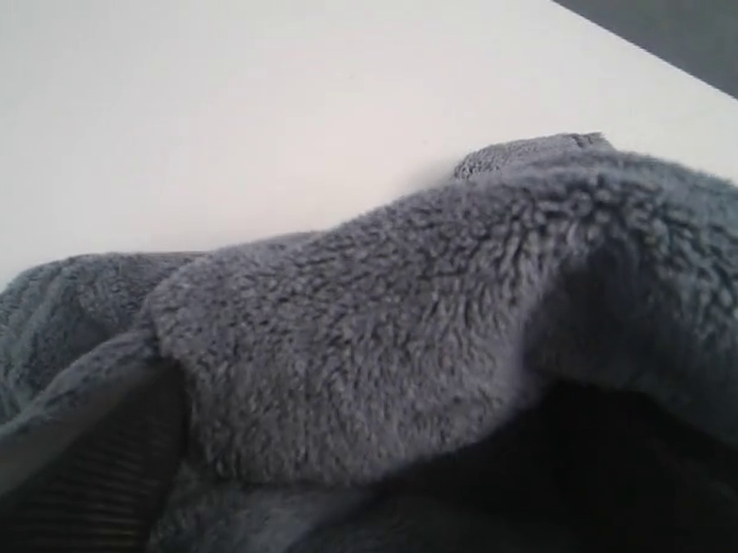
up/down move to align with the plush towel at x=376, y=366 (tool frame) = 26 millimetres up
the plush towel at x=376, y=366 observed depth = 94 millimetres
